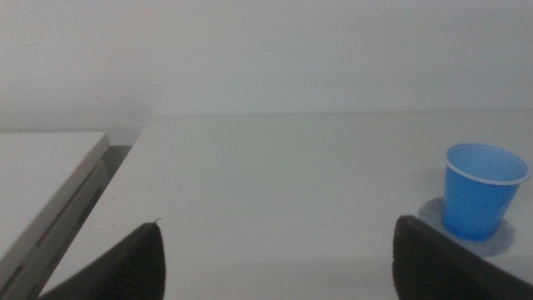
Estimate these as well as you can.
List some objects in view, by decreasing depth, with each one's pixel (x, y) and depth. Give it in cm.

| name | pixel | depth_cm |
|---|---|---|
| gray round coaster | [430, 212] | 40.0 |
| blue plastic cup | [482, 181] | 31.7 |

